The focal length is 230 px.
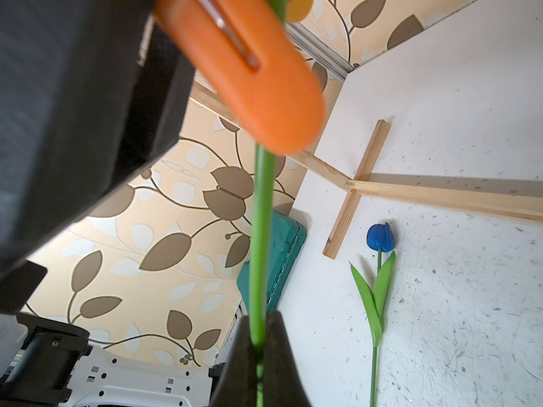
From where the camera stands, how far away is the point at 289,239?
0.547 metres

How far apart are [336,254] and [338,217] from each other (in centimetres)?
6.7

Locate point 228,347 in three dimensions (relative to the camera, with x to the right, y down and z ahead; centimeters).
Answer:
(-13.6, 41.8, 70.9)

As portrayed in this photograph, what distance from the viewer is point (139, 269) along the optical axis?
61.6 cm

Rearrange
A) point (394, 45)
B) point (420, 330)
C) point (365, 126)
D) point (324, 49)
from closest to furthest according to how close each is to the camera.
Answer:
point (420, 330), point (365, 126), point (394, 45), point (324, 49)

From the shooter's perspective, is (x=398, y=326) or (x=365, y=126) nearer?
(x=398, y=326)

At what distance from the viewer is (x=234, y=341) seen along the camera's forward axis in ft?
0.263

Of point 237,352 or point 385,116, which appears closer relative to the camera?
point 237,352

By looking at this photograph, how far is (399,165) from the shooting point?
0.402m

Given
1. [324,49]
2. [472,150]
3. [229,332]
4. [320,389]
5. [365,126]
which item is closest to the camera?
[472,150]

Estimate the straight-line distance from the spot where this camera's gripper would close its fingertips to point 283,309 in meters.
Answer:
0.477

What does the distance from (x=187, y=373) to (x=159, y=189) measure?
404 millimetres

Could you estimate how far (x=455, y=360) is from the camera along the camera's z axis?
0.825 feet

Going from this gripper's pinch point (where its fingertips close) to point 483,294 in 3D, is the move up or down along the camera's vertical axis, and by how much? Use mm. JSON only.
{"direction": "down", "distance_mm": 39}

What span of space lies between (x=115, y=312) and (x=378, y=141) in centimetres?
77.4

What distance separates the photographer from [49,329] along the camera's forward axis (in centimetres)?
30.5

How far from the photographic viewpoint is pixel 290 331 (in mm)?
492

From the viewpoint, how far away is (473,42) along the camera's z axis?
0.363m

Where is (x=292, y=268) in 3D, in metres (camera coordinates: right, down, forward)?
(0.050, 0.149, 0.567)

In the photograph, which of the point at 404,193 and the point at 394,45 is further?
the point at 394,45

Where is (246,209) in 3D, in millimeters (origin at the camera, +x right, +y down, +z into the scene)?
(-75, 17, 690)

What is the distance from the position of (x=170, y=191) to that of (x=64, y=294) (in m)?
0.369

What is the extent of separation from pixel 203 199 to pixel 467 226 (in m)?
0.554

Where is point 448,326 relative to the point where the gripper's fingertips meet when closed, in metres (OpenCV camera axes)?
(0.200, 0.077, 0.171)

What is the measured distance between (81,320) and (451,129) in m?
0.906

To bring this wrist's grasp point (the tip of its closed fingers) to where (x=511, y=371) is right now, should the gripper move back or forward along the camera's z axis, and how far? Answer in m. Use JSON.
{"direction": "forward", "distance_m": 0.122}

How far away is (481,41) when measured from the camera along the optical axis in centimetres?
35.3
